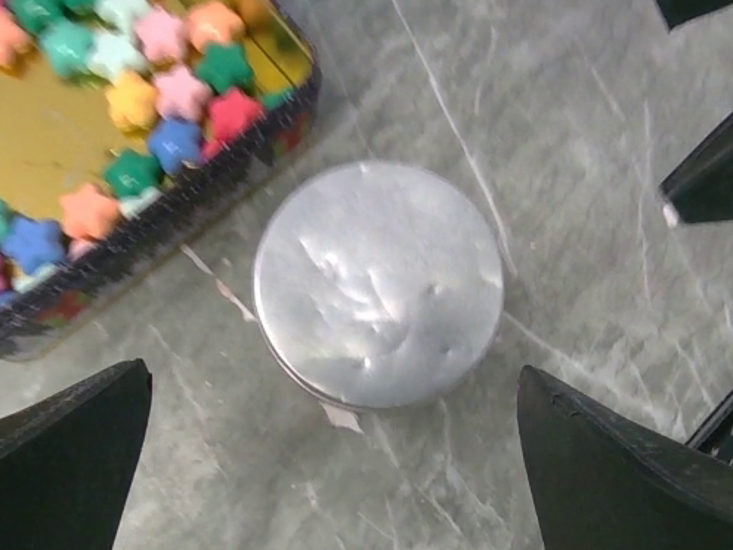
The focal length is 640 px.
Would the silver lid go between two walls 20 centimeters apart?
yes
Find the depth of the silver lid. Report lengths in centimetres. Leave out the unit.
20.8
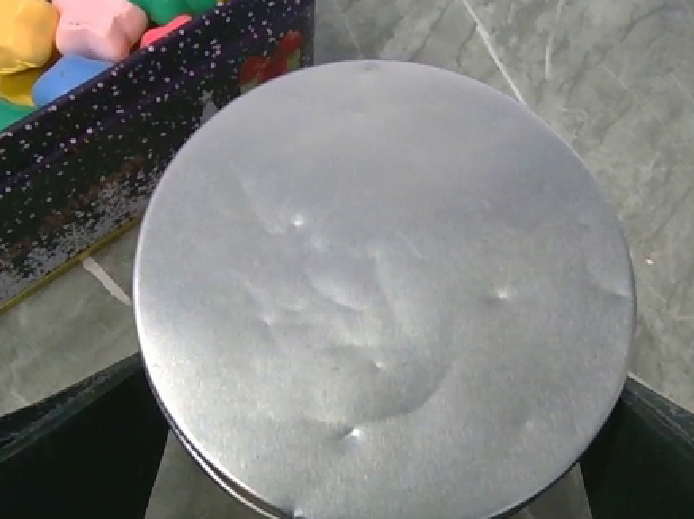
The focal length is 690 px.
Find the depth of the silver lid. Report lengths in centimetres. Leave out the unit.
10.7
